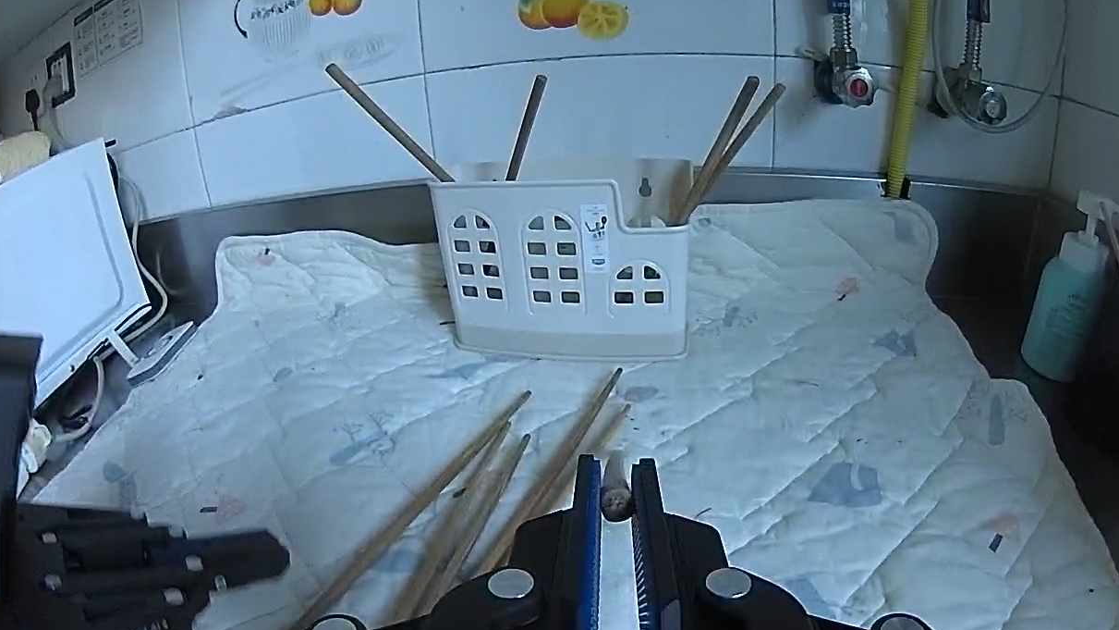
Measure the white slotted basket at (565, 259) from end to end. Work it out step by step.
Actual size ≈ 18.9 cm
Opposite edges: (443, 259), (687, 259)
Apparent size = 687 - 443 = 244 px
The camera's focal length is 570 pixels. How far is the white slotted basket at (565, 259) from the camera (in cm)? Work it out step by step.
Distance = focal length * actual size / apparent size = 570 * 18.9 / 244 = 44.2 cm
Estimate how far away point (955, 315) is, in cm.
48.7
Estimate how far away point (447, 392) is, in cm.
41.2
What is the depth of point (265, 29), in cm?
47.2
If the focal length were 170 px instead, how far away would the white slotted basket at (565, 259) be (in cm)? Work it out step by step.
Distance = focal length * actual size / apparent size = 170 * 18.9 / 244 = 13.2 cm
